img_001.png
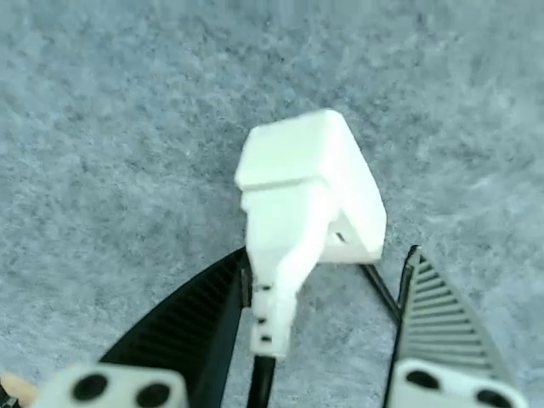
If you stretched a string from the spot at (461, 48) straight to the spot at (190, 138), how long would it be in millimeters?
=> 86 mm.
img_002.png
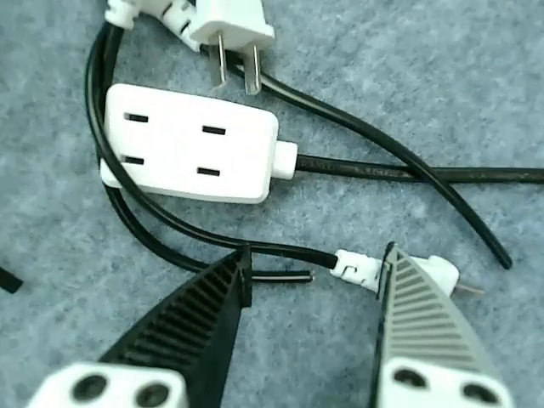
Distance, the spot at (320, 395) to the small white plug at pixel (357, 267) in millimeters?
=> 56 mm.
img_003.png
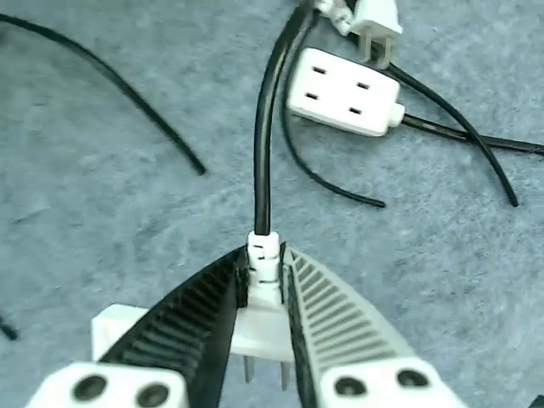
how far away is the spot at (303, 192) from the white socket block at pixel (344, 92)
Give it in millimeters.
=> 57 mm.
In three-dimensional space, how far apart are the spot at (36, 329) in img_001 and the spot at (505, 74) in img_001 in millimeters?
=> 221 mm.
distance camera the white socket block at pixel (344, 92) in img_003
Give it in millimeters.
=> 182 mm.
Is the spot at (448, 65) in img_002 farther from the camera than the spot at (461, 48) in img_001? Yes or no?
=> Yes.
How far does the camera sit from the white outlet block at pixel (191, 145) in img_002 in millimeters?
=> 113 mm.
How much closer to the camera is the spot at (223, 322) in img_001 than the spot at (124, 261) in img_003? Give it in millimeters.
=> 116 mm.
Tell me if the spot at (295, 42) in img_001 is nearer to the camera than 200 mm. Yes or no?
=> Yes.
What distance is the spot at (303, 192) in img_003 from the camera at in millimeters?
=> 210 mm.
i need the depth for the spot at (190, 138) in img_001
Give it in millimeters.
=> 130 mm.
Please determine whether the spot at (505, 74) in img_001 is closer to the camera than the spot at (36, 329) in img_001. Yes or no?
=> Yes.
